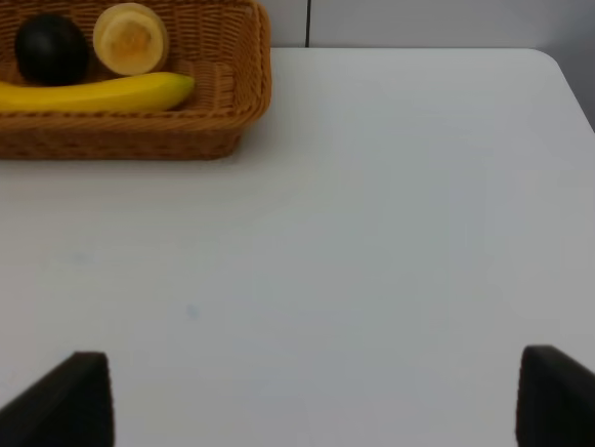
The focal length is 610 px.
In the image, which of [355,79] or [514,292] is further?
[355,79]

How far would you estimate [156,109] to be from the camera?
0.550 metres

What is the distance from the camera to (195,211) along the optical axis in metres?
0.505

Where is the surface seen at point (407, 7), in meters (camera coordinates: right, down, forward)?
(0.109, -0.215, 0.621)

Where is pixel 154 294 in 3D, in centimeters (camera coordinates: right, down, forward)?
(-10.5, 5.2, 45.0)

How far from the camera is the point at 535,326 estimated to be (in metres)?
0.439

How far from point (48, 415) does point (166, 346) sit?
33.8 cm

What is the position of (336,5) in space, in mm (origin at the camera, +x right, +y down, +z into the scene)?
(39, -217, 619)

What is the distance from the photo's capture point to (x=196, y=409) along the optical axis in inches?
15.46

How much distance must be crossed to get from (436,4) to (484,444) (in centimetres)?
42.6

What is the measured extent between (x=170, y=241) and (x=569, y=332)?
0.301m

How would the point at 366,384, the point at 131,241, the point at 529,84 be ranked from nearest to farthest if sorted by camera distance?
the point at 366,384, the point at 131,241, the point at 529,84

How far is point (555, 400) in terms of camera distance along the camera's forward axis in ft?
0.338

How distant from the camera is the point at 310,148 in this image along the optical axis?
56.0cm

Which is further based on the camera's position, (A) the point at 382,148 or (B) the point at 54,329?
(A) the point at 382,148

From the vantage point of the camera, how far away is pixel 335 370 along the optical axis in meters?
0.413

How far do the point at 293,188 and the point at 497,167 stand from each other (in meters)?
0.182

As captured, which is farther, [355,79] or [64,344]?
[355,79]

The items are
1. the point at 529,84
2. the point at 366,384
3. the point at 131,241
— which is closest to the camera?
the point at 366,384

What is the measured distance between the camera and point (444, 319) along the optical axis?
1.448 feet

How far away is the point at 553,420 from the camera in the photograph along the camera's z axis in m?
0.104

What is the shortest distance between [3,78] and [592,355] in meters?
0.559

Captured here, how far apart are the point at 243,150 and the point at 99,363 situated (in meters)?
0.454
